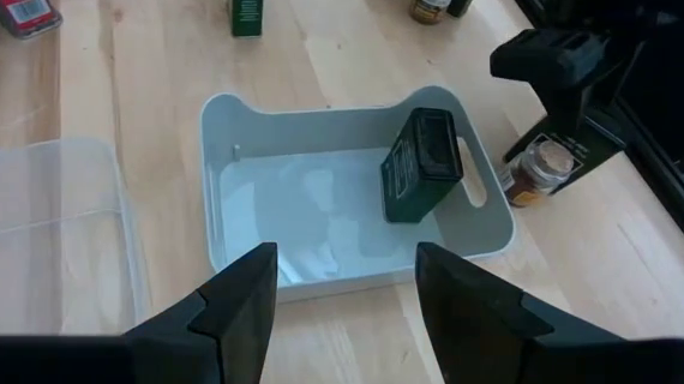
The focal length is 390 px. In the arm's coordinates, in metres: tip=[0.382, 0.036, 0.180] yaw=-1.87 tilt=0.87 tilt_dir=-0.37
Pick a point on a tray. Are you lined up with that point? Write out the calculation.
Tray: pixel (234, 162)
Spot straight below the gripper: (303, 344)
Gap right in the picture ≈ -0.060 m
Gap up in the picture ≈ 0.144 m
Picture right, in the arm's axes = (cos(yaw), sin(yaw)) = (cos(-1.87), sin(-1.87)) = (-0.295, -0.956)
Picture up, in the arm's axes = (-sin(yaw), cos(yaw)) = (0.956, -0.295)
Move = gap right × picture right + gap up × picture up = -0.060 × (-0.295, -0.956) + 0.144 × (0.956, -0.295) = (0.155, 0.015) m
Goal = tip + move = (0.382, 0.036) + (0.155, 0.015) = (0.537, 0.051) m
Distance to move = √(0.155² + 0.015²) = 0.156 m
Lined up (within 0.02 m)? 0.156 ≥ 0.02, so no
